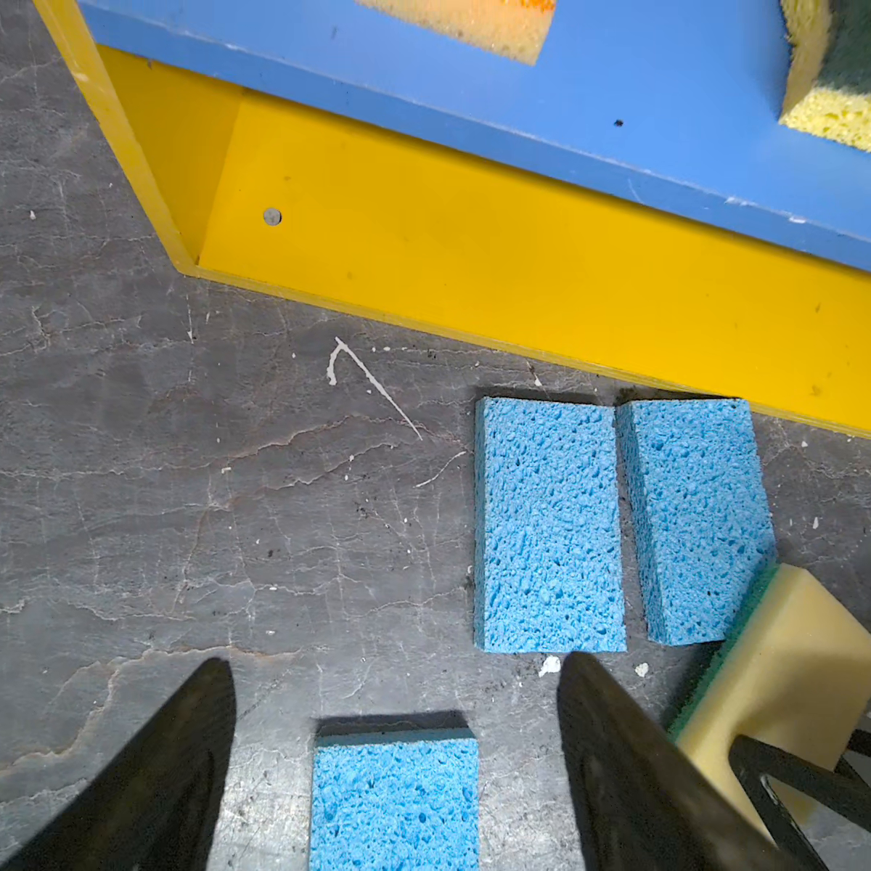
Q: Does a push to the left in the image carry the blue sponge near 701,518 toward or away from the light-blue sponge near 392,782?
A: toward B: away from
A: A
Q: Which way would a fan aimed from the light-blue sponge near 392,782 at the blue sponge near 701,518 push the air, left or right as seen by the camera?
A: left B: right
A: B
